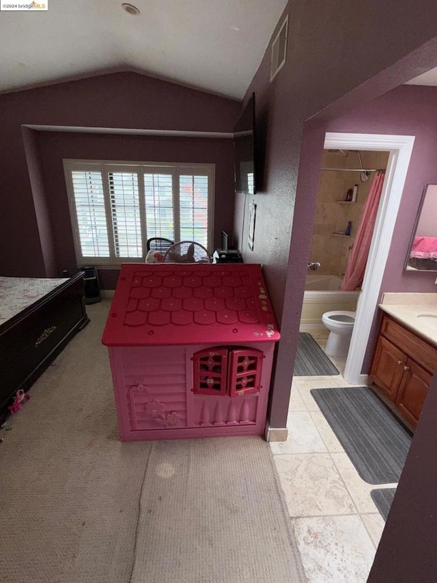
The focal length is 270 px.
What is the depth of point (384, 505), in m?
1.61
